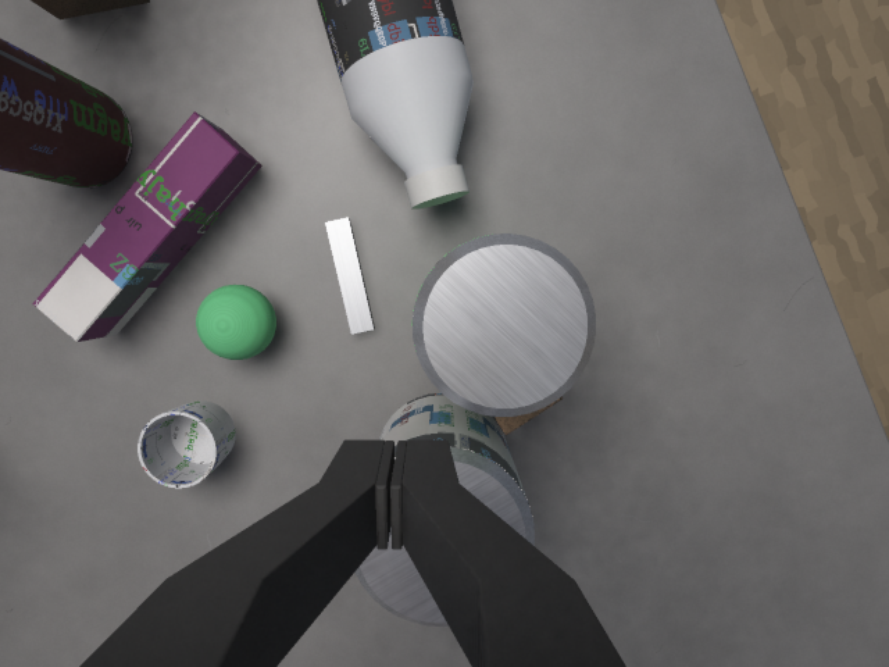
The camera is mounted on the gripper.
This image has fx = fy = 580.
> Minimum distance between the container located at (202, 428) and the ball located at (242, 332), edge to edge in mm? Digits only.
31
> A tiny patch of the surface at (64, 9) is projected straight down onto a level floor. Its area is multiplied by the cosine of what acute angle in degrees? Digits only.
90
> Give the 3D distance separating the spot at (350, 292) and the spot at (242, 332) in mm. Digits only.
61
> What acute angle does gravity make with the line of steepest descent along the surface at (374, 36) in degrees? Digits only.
73
